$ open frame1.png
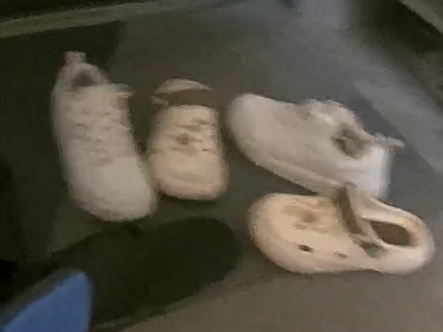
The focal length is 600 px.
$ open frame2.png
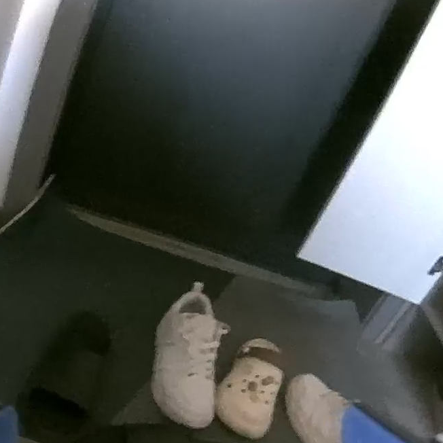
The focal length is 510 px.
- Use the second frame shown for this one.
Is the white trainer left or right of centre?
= right
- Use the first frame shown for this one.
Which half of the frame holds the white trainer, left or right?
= right
